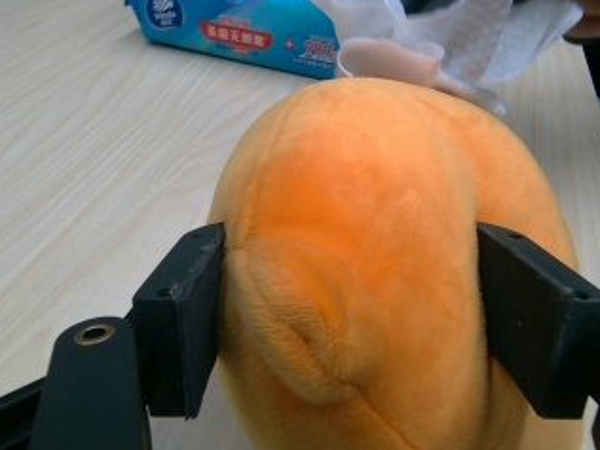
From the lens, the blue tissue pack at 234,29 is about 31.1cm away.
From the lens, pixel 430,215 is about 8.5cm away.
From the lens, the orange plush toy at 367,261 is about 8.3cm away.
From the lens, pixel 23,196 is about 23.1cm away.
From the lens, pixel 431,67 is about 13.2cm away.
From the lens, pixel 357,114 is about 9.3cm away.
